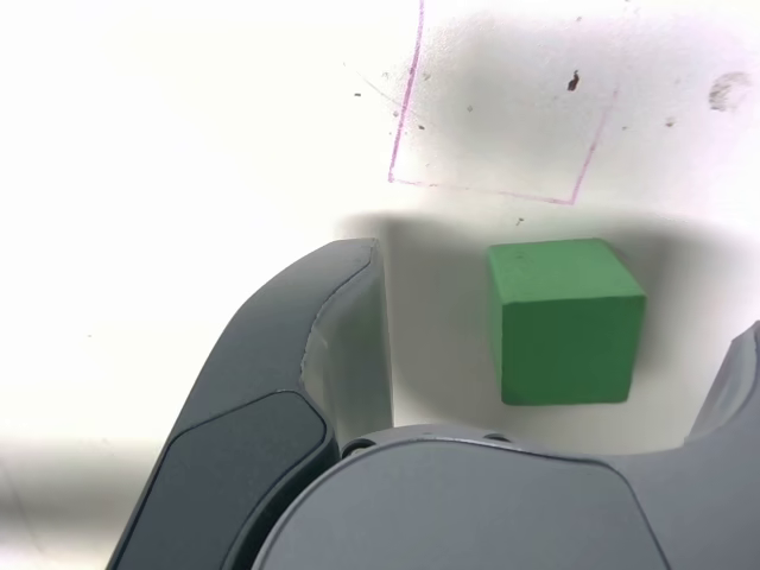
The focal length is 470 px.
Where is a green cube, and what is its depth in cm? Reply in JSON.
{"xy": [565, 303], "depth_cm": 13.1}
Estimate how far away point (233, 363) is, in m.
0.083
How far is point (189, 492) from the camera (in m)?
0.063
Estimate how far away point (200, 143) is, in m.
0.160
